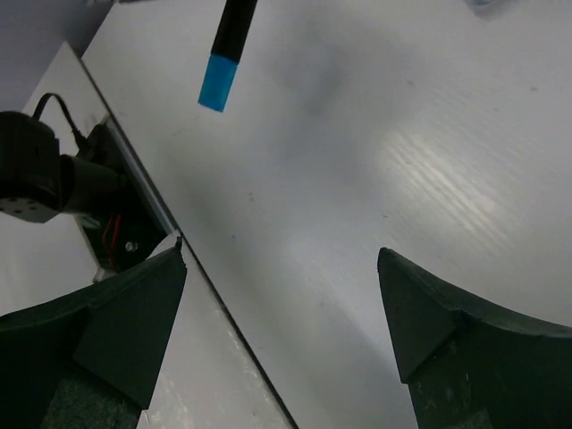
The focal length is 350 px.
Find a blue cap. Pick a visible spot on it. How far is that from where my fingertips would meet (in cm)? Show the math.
Where the fingertips would meet: at (280, 257), depth ≈ 14.9 cm
Blue cap: at (221, 69), depth ≈ 22.2 cm
Forward = object depth - fingertip depth = 22.2 - 14.9 = 7.3 cm
Right of the fingertips ≈ -4.0 cm
Down from the fingertips ≈ -11.0 cm
Total distance = √(forward² + right² + down²) = √(7.3² + (-4.0)² + (-11.0)²) = 13.8 cm
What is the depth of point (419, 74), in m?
0.255
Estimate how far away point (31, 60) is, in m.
0.530
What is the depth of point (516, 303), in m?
0.206
